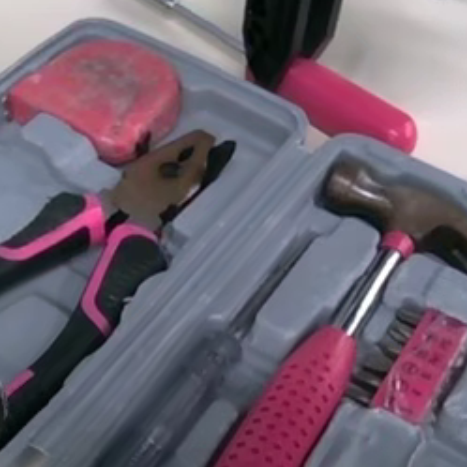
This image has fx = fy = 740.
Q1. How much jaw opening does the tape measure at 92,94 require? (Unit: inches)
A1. 2.4in

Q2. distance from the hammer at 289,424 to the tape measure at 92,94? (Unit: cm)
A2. 16.0cm

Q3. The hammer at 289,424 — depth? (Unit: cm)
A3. 22.0cm

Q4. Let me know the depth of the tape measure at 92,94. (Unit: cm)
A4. 29.4cm

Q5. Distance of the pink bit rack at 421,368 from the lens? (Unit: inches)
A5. 9.3in

